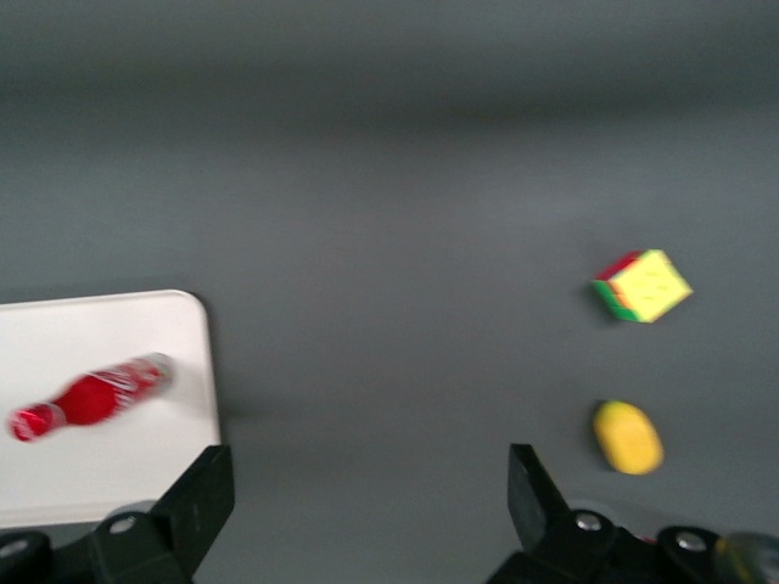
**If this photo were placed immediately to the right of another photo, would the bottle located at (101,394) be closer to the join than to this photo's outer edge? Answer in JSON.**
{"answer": "yes"}

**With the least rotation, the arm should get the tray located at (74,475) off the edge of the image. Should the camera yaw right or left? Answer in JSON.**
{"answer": "right"}

